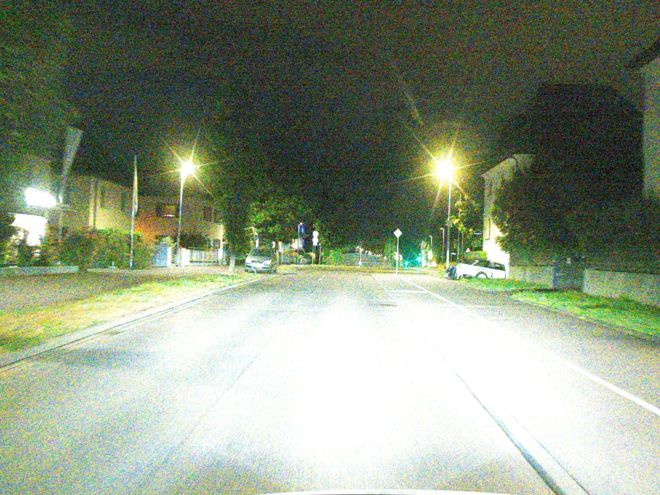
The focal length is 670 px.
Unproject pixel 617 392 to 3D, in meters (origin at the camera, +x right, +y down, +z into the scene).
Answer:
(3.16, 1.53, 7.21)

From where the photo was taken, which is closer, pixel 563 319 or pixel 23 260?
pixel 563 319

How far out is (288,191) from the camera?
48411 millimetres

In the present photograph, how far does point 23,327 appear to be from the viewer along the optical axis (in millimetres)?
10603

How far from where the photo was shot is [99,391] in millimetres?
7109

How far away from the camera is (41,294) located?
1768 centimetres

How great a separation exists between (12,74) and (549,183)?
2219cm

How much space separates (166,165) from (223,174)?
36.6 metres

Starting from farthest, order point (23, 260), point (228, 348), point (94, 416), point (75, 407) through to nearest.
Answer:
1. point (23, 260)
2. point (228, 348)
3. point (75, 407)
4. point (94, 416)

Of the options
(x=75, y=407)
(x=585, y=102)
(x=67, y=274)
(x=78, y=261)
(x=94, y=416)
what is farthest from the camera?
(x=585, y=102)

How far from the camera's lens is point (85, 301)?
54.0 ft

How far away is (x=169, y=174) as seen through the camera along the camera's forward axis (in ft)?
213

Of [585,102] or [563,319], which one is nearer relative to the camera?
[563,319]

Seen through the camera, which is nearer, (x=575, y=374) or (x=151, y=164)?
(x=575, y=374)

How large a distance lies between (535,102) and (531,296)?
25.5 m

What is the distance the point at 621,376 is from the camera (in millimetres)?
8210

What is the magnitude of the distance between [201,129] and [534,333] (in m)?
20.8

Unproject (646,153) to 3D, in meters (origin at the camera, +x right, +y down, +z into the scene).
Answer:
(10.60, -3.02, 21.90)

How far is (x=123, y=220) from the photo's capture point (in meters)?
50.8

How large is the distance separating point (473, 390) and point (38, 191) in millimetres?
34223

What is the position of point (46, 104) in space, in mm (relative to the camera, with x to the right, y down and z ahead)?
(-3845, -1855, 9219)

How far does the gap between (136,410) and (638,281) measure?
15.5m

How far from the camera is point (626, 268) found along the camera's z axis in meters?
19.0
